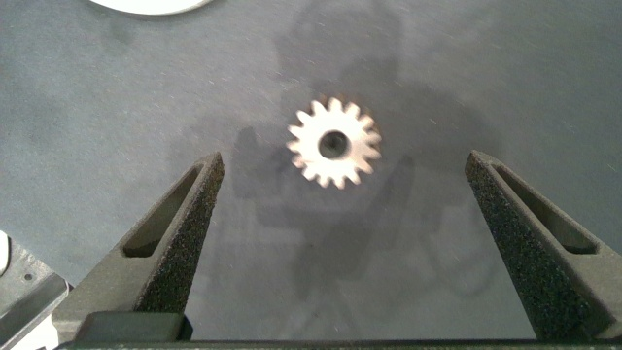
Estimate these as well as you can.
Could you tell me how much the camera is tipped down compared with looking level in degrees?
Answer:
67°
